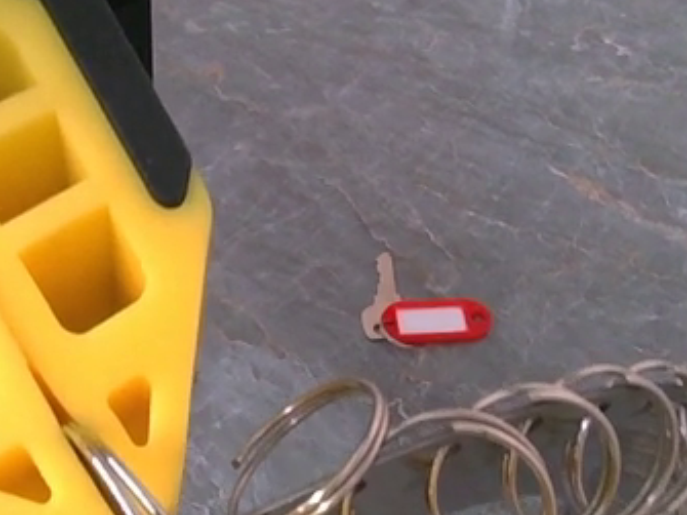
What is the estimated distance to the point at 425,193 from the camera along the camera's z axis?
426mm

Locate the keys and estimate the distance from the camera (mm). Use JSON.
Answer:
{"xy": [431, 325], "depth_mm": 360}

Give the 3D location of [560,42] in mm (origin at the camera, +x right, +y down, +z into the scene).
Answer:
(130, -129, 513)

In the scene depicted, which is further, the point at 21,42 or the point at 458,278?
the point at 458,278

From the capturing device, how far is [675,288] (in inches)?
14.74

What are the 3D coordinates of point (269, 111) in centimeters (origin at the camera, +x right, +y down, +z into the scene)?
(-4.5, -8.5, 48.3)

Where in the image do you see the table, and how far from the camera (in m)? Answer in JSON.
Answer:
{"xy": [626, 93], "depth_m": 0.475}

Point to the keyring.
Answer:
(400, 503)

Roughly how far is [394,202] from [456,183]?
3.4 centimetres

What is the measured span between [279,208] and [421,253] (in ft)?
0.26

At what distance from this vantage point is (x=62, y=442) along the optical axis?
0.08 meters

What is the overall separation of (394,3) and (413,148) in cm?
15.2

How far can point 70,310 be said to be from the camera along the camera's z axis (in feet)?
0.29

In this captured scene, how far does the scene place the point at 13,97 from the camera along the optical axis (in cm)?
8.2

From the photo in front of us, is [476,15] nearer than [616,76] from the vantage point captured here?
No

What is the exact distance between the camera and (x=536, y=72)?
49.3 centimetres

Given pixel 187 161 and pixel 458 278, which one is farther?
pixel 458 278

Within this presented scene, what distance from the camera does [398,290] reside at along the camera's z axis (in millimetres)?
382

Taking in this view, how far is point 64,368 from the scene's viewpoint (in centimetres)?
7.8
